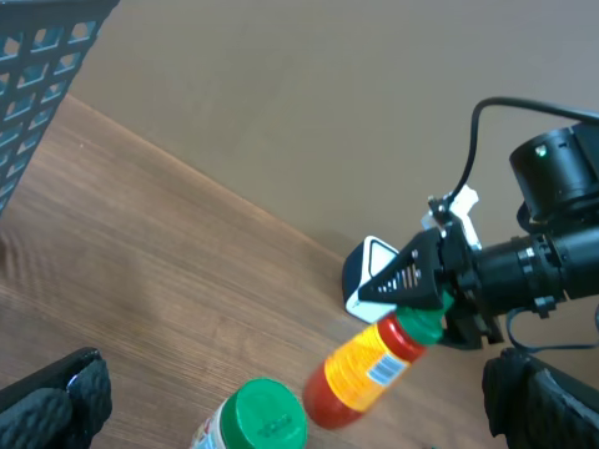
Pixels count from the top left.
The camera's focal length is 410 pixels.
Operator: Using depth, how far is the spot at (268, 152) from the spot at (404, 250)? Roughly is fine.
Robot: About 38 centimetres.
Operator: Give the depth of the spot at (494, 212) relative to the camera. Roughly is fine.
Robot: About 71 centimetres.
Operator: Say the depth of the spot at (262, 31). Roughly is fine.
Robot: About 57 centimetres.
